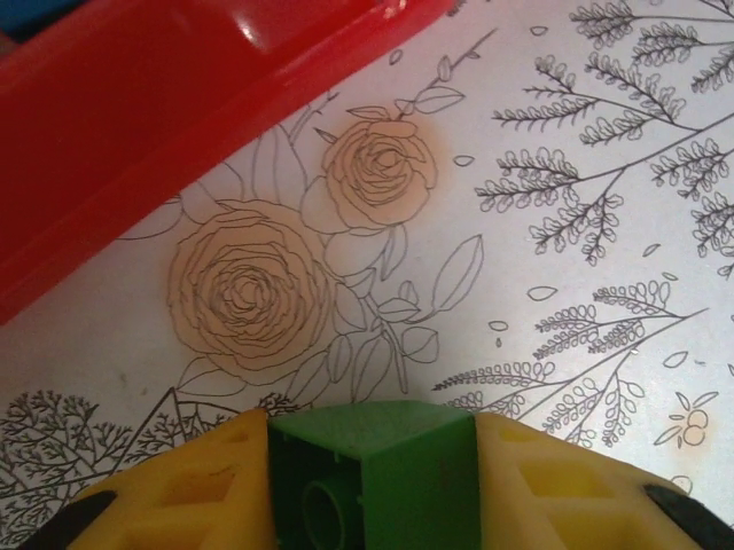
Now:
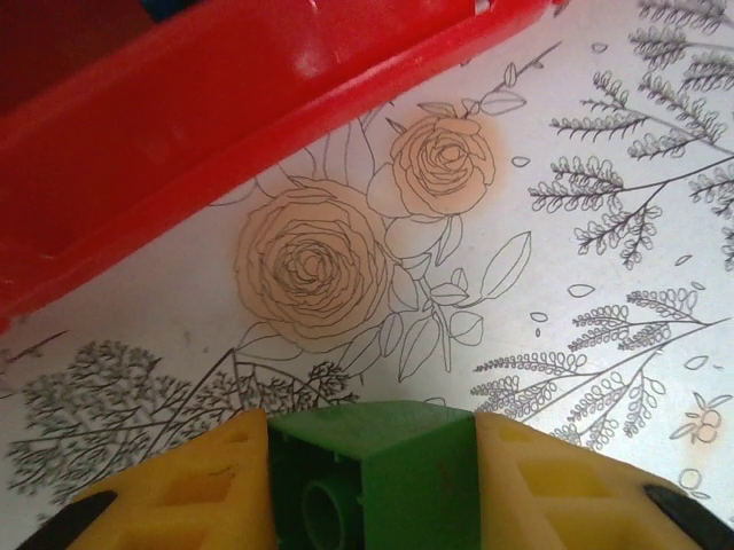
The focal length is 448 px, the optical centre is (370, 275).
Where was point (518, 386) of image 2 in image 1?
[483, 402]
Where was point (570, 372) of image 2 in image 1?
[538, 383]
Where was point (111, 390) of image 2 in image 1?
[48, 443]
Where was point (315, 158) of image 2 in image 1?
[243, 178]
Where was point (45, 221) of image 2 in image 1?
out of view
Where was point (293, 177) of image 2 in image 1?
[220, 200]
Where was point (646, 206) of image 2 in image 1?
[605, 196]
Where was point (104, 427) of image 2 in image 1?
[43, 484]
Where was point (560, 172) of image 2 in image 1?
[508, 168]
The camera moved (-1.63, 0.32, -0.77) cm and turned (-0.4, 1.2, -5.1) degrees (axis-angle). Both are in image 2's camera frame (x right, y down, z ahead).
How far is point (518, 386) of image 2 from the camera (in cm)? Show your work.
Match in image 1: (483, 402)
Lens distortion: small
With the camera's turn undone = (483, 402) rotated by (0.4, -1.2, 5.1) degrees = (461, 407)
Shift in x = 461 - 518 = -57 px
Pixels from centre = 461 - 370 = 91 px
Depth = (focal length · move right - pixels from centre · move ahead) / shift = (448 · (-1.63) - 91 · (-0.77)) / (-57) = (-730.24 - (-70.07)) / (-57) = -660.17 / (-57) = 11.6 cm
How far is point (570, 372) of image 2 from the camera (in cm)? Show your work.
Match in image 1: (538, 383)
Lens distortion: small
With the camera's turn undone = (538, 383) rotated by (0.4, -1.2, 5.1) degrees = (517, 393)
Shift in x = 517 - 570 = -53 px
Pixels from centre = 517 - 370 = 147 px
Depth = (focal length · move right - pixels from centre · move ahead) / shift = (448 · (-1.63) - 147 · (-0.77)) / (-53) = (-730.24 - (-113.19)) / (-53) = -617.05 / (-53) = 11.6 cm
